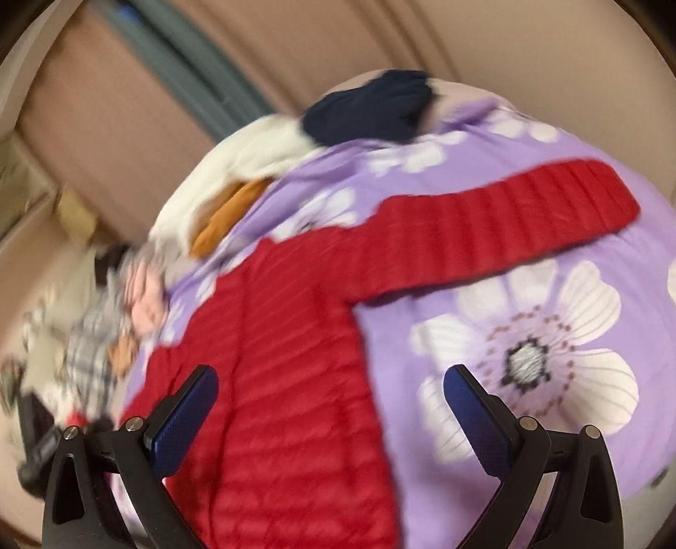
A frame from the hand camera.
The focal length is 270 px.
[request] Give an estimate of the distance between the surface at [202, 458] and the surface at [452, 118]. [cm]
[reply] 74.9 centimetres
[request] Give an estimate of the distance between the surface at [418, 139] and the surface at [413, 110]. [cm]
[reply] 6.6 centimetres
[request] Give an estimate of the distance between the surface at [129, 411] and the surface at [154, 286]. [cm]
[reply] 43.7 centimetres
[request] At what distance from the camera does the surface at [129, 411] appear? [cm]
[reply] 50.6 centimetres
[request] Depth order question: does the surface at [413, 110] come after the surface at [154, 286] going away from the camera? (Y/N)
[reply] N
